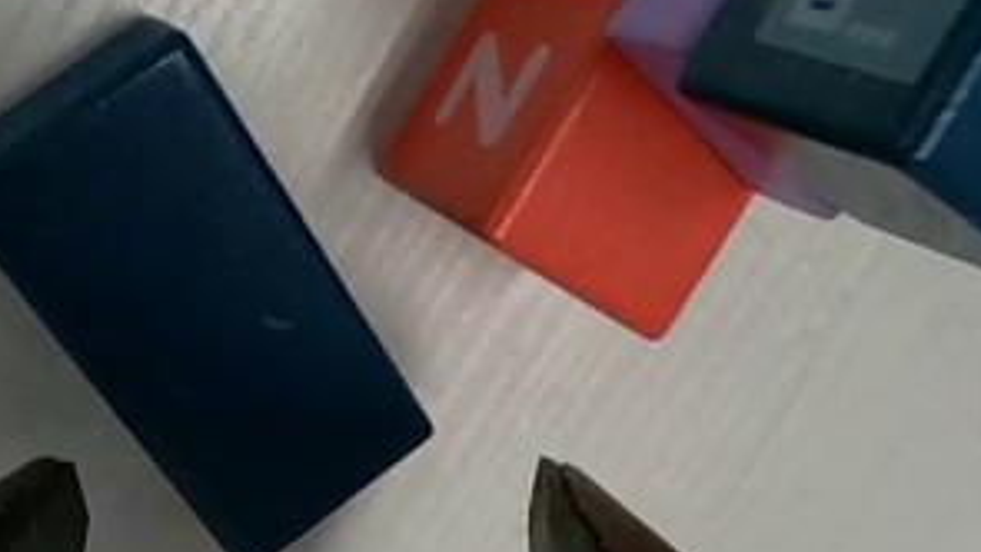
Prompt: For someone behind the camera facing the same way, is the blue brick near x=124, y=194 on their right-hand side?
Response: no

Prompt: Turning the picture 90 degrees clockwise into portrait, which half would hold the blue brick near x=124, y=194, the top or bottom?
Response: top

